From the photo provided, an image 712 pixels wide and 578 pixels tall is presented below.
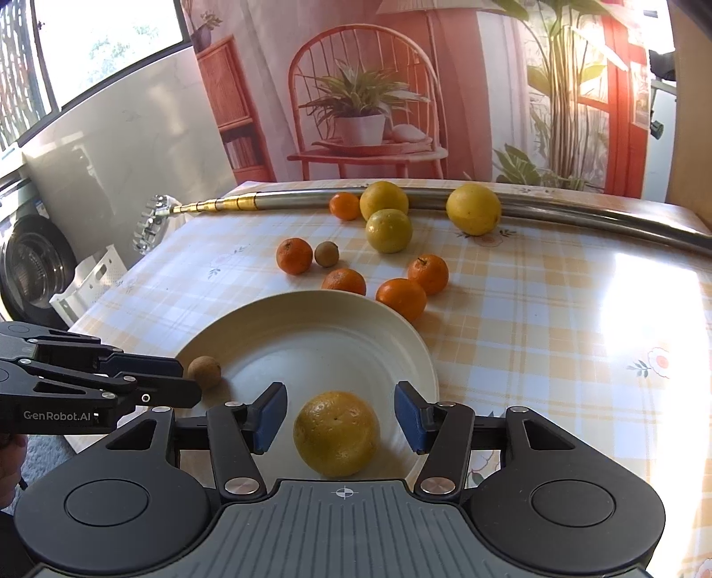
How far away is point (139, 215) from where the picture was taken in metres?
1.208

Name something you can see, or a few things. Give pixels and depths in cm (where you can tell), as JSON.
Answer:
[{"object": "small brown fruit", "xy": [205, 372], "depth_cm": 22.6}, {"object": "washing machine", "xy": [36, 267]}, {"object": "yellow citrus fruit", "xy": [337, 431], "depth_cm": 15.5}, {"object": "cream plate", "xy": [321, 347], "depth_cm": 24.9}, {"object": "long metal pole", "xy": [556, 209], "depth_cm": 30.8}]

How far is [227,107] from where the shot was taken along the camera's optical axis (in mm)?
863

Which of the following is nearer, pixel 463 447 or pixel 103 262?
pixel 463 447

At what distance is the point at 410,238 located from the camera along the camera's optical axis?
326mm

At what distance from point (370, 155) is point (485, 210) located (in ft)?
1.958

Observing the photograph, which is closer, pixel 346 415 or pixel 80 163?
pixel 346 415

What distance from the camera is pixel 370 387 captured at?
0.696 feet

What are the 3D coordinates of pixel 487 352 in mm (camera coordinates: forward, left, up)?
(219, -103, -29)

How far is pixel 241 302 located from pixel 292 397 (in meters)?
0.142

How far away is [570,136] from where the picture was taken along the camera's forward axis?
515 millimetres

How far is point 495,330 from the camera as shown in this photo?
23.2 cm

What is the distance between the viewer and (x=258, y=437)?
9.5 cm

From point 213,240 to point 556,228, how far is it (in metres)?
0.458

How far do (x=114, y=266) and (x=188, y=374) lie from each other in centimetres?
116.5

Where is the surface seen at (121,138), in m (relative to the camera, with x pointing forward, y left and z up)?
(0.998, 0.893, 0.704)

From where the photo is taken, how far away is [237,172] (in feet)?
3.399

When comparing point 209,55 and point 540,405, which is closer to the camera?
point 540,405
